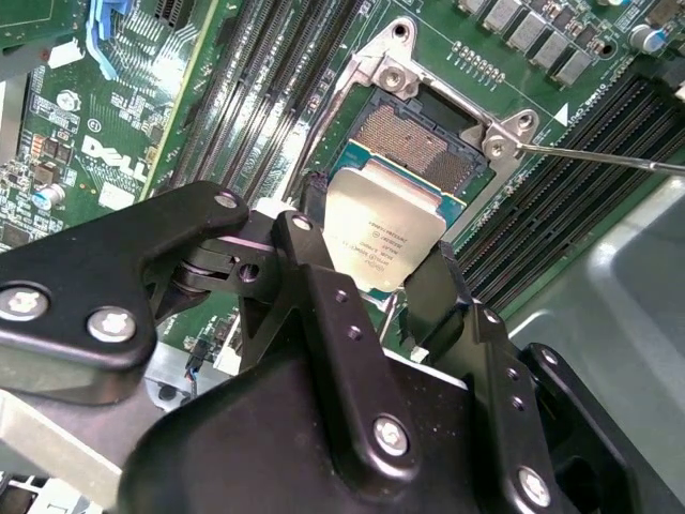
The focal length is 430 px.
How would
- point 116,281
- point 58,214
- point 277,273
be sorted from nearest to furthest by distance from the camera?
point 116,281 → point 277,273 → point 58,214

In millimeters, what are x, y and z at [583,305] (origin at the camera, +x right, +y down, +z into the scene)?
(102, 22, 176)

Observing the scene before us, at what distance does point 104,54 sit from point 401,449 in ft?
0.525

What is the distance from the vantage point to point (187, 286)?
0.337 feet

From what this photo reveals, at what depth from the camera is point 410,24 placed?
13.8 centimetres

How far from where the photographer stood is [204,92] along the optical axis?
14.7cm

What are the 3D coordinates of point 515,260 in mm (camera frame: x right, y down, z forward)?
(77, 3, 187)

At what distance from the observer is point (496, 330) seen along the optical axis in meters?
0.119

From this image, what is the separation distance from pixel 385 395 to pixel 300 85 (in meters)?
0.117

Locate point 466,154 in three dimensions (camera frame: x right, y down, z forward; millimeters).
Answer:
(47, -37, 159)

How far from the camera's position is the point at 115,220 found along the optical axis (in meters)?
0.081

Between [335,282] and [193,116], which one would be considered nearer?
[335,282]

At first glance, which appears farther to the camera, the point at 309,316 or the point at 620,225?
the point at 620,225

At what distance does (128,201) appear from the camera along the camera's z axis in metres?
0.181

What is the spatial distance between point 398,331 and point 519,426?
0.136 metres

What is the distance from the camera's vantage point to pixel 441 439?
7.6cm

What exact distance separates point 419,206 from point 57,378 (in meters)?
0.113

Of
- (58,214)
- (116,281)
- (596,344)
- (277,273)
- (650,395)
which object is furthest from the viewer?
(58,214)

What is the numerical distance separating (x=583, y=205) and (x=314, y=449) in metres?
0.156

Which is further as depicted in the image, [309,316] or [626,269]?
[626,269]

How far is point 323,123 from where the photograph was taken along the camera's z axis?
15.7cm

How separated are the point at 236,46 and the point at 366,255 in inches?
3.33

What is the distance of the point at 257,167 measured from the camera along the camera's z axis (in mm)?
166
